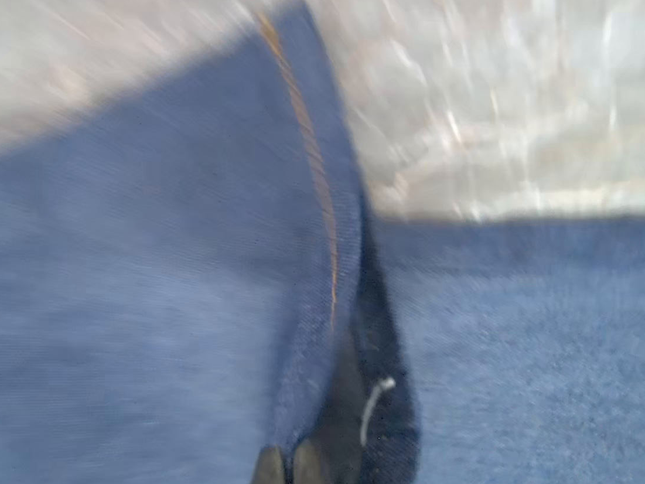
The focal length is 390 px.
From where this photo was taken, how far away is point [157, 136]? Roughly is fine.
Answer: 14 centimetres
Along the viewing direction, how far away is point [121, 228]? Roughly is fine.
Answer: 14 centimetres
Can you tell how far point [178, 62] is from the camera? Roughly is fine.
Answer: 14 centimetres
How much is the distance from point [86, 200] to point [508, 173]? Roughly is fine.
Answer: 15 centimetres
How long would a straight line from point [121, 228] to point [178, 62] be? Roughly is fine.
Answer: 6 centimetres
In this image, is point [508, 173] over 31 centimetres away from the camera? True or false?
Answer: false
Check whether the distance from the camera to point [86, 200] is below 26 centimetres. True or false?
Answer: true
